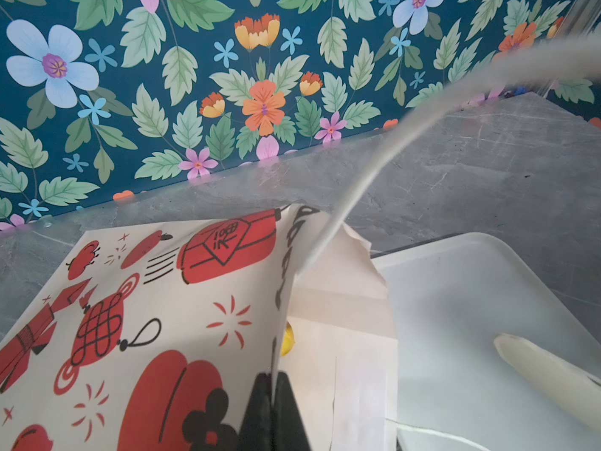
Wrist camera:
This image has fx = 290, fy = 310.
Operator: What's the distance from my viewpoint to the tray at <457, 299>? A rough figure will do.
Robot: The tray at <457, 299> is at a depth of 33 cm.
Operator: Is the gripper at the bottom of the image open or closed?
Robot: It appears closed.
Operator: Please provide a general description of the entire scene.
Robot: A pale paper bag printed with red and black festive designs rests on a grey marbled surface, beside a light-coloured tray on the right. Behind them is a dark teal backdrop covered with colourful flowers and leaves. Dark gripper tips are visible at the bottom edge, and a blurred white curved strip extends toward the upper right.
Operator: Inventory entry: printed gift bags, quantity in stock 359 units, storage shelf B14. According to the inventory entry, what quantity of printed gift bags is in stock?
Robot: The quantity in stock is 359 units.
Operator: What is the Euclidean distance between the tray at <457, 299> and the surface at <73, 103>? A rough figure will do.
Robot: The tray at <457, 299> and the surface at <73, 103> are 52 cm apart.
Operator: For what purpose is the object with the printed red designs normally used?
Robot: It is normally used for holding and carrying items.
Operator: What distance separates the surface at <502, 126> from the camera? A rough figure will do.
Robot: From where the picture was taken, the surface at <502, 126> is about 55 cm away.
